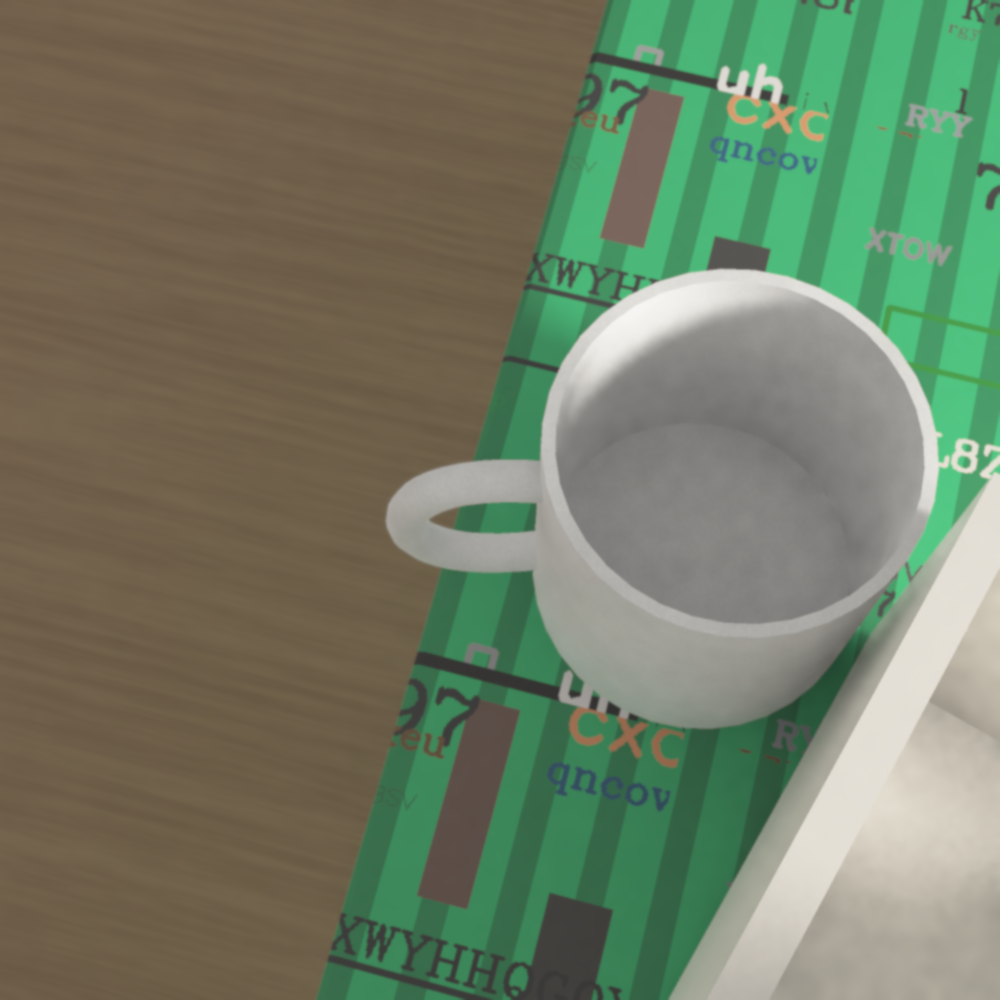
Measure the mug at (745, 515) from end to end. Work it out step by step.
Actual size ≈ 8.6 cm
Edges: (556, 376), (871, 608)
Size in pixels = √((871 - 556)² + (608 - 376)²) = 391 px
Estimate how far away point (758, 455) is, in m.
0.471
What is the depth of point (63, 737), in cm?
112.0
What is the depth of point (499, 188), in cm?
126.1
